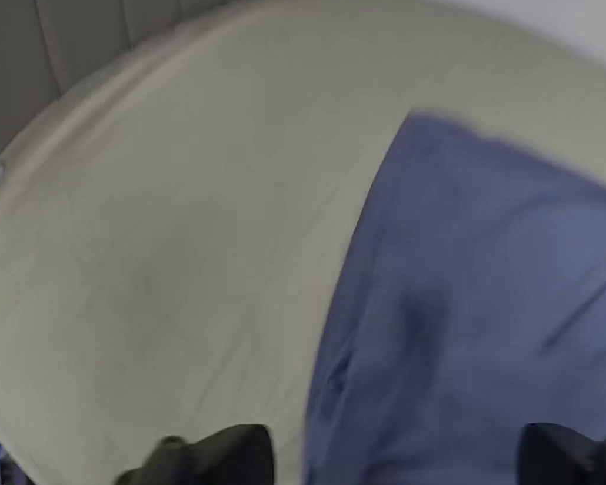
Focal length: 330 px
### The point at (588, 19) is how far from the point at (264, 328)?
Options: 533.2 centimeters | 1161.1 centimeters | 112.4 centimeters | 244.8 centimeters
112.4 centimeters

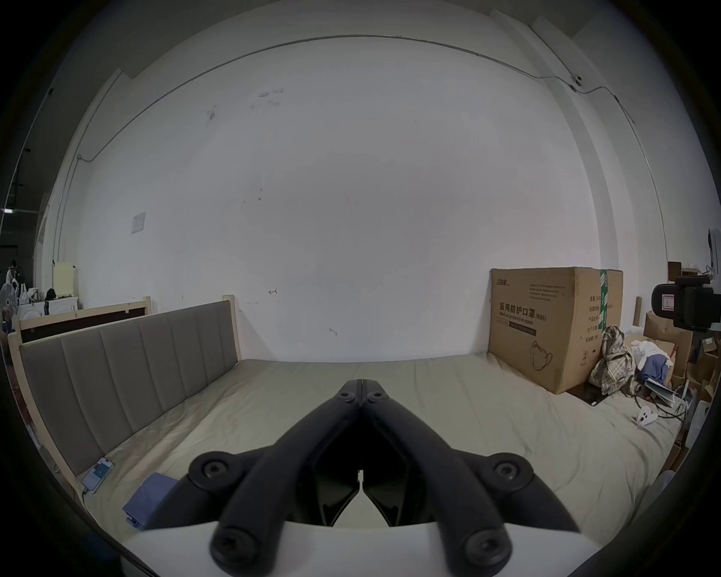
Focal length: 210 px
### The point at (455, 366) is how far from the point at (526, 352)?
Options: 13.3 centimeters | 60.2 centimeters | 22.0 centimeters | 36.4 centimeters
36.4 centimeters

